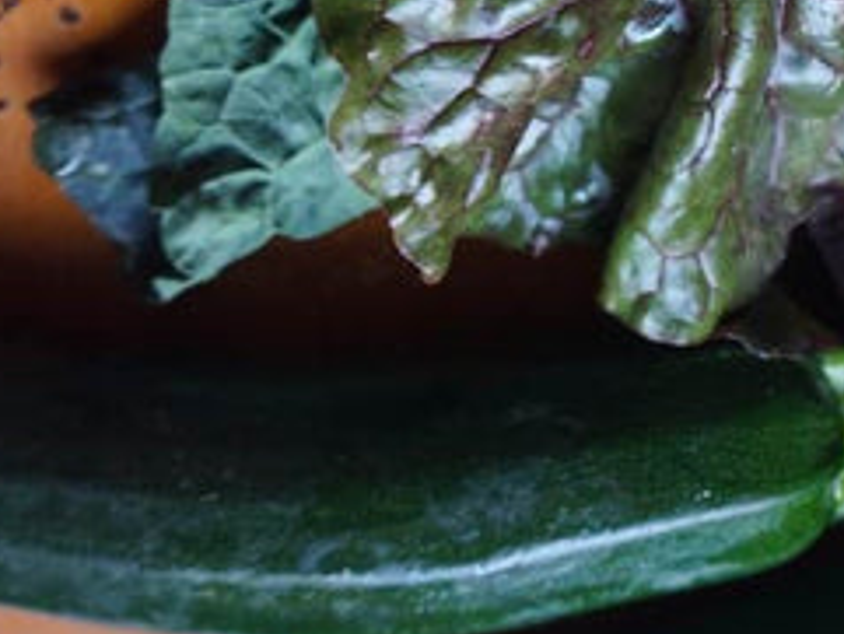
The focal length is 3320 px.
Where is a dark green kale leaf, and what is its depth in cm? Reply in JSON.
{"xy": [106, 152], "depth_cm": 51.7}
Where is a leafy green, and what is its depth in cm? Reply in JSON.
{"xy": [243, 134], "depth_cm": 50.7}
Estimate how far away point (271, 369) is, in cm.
53.0
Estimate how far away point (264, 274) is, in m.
0.538
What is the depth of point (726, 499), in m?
0.513
